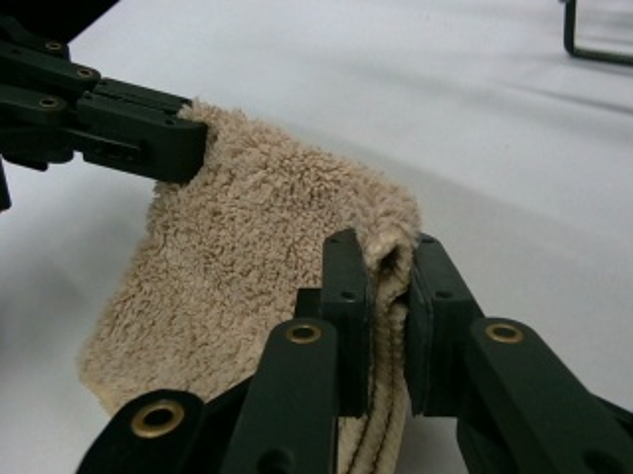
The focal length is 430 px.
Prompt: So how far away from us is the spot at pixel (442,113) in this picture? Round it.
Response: Depth: 0.20 m.

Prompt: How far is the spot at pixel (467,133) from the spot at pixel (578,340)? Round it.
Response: Roughly 0.10 m in a straight line.

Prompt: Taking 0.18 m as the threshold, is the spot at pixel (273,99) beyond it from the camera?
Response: Yes

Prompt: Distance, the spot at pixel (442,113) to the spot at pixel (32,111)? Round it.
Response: Somewhere around 0.16 m.

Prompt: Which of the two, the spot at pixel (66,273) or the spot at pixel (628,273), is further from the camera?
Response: It would be the spot at pixel (66,273).

